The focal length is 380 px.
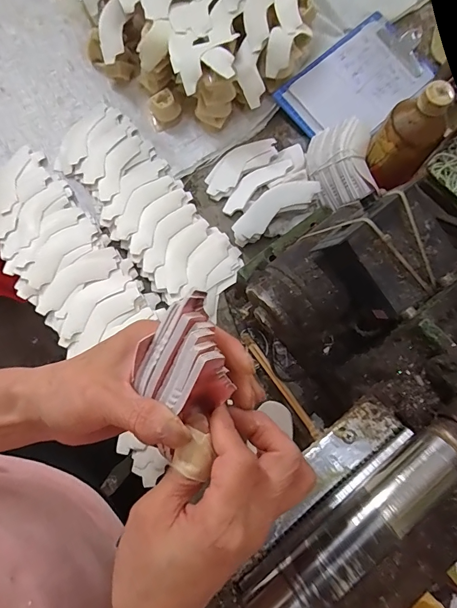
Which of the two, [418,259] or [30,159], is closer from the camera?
[418,259]

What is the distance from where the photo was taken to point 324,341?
44.9cm

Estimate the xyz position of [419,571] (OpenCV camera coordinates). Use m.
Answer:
(0.134, 0.188, 0.268)

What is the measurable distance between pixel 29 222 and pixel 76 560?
0.432m

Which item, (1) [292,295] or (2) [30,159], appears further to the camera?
(2) [30,159]

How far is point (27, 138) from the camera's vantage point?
58.7 centimetres

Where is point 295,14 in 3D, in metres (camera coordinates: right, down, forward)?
(0.097, -0.421, 0.554)

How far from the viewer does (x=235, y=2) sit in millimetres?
554

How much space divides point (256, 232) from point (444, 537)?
37.9 centimetres

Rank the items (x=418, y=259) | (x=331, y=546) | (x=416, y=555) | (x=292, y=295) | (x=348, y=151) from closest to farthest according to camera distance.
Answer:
(x=331, y=546) < (x=416, y=555) < (x=418, y=259) < (x=292, y=295) < (x=348, y=151)

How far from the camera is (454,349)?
0.909 feet

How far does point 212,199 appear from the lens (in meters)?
0.562

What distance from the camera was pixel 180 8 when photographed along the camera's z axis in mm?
551

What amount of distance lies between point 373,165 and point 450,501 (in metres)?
0.391

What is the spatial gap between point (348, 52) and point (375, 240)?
443 millimetres

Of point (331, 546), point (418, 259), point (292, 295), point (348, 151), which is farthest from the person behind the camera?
point (348, 151)

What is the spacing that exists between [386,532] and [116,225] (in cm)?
46.5

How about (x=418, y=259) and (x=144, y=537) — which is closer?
(x=144, y=537)

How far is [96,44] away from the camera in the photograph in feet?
1.909

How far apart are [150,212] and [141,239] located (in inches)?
1.66

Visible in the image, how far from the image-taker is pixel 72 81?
0.603 meters

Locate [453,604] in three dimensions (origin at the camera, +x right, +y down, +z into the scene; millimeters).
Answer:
(624, 834, 1059)

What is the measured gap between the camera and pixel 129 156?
22.33 inches
